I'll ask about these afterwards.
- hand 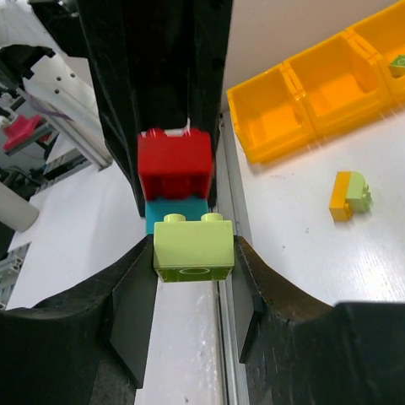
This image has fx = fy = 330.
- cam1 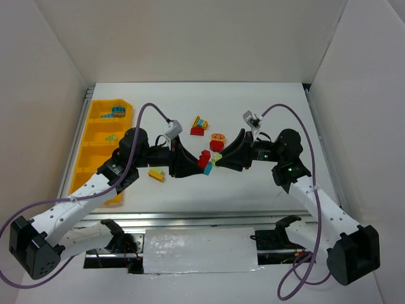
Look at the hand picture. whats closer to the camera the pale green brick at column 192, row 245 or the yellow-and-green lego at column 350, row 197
The pale green brick
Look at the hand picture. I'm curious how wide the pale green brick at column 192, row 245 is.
3.1 centimeters
